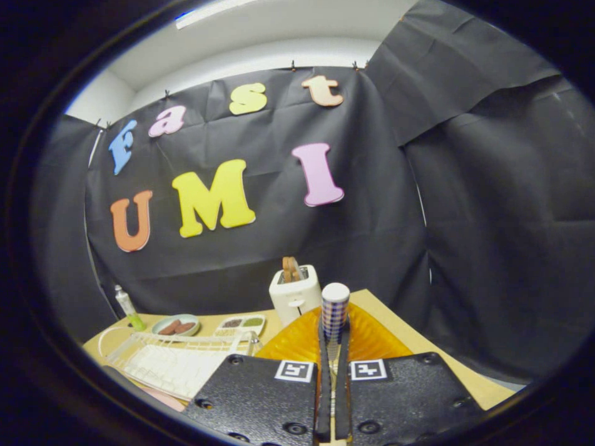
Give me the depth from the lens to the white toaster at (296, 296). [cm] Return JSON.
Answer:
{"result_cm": 43.1}
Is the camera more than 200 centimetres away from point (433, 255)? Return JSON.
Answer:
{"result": false}
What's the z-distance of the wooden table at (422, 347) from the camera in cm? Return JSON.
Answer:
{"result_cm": 26.5}
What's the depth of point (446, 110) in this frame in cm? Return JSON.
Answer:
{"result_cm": 45.6}
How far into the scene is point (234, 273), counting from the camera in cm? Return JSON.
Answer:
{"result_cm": 77.4}
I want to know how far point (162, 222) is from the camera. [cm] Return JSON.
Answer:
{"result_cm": 76.1}
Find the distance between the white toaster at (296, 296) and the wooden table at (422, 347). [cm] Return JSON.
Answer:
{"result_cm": 30.9}
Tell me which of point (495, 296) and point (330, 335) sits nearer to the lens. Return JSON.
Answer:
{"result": "point (330, 335)"}
